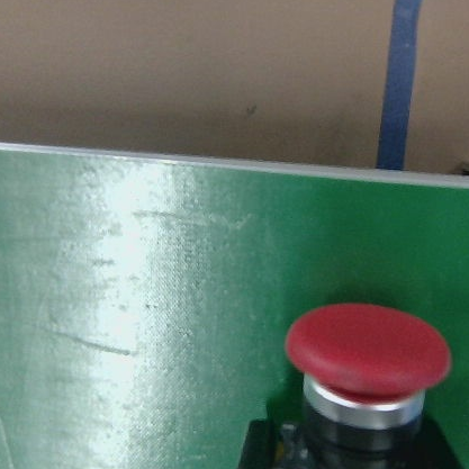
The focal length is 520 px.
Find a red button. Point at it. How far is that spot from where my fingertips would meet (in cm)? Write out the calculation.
Where the fingertips would meet: pixel (342, 451), depth ≈ 16.0 cm
Red button: pixel (370, 352), depth ≈ 12.4 cm
Ahead = object depth - fingertip depth = 12.4 - 16.0 = -3.6 cm
Right of the fingertips ≈ 0.4 cm
Down from the fingertips ≈ -3.6 cm
Distance = √(ahead² + right² + down²) = √((-3.6)² + 0.4² + (-3.6)²) = 5.1 cm
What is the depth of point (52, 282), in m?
0.154
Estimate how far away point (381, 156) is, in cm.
20.2
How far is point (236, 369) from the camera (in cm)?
15.4
